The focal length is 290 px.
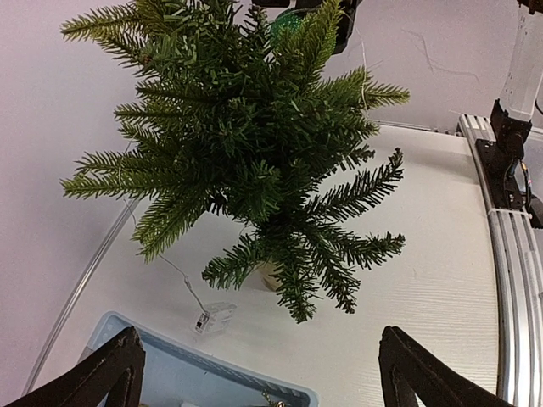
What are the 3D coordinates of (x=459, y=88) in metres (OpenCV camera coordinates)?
(0.463, -0.260, 0.542)

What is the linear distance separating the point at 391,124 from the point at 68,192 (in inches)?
27.85

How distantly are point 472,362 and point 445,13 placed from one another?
0.634m

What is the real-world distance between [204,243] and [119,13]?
41.0 centimetres

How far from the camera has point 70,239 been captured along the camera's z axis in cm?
47.7

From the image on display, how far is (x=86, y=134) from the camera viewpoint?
489 mm

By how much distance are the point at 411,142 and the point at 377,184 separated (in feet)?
1.356

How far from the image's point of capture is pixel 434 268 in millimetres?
387

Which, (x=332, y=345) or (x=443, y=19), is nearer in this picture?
(x=332, y=345)

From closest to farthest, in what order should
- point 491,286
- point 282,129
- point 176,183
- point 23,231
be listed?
point 282,129
point 176,183
point 491,286
point 23,231

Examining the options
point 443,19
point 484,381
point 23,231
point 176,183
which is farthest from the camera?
point 443,19

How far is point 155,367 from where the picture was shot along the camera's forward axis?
0.352m

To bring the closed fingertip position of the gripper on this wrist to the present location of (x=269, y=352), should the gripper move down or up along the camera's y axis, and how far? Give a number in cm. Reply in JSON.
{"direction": "down", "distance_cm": 15.5}

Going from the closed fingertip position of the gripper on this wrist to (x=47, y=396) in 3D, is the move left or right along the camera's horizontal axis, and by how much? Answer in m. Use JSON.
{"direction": "left", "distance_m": 0.053}

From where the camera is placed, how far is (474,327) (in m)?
0.309

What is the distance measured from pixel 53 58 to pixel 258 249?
49.3cm

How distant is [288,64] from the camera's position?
0.177 metres

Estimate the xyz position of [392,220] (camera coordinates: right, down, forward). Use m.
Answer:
(0.220, 0.037, 0.461)

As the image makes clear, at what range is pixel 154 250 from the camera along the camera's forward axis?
0.196 metres

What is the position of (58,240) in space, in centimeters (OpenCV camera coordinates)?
(-38.8, 7.9, 45.0)

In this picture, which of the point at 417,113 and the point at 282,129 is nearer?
the point at 282,129

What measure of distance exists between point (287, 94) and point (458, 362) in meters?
0.395

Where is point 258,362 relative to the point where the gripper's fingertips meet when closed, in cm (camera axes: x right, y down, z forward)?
(-0.7, 16.8, 25.3)

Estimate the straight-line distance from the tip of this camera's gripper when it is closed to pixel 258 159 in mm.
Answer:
119

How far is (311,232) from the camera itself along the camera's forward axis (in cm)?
26.3

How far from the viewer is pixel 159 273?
0.467 m

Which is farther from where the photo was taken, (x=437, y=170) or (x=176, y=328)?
(x=437, y=170)
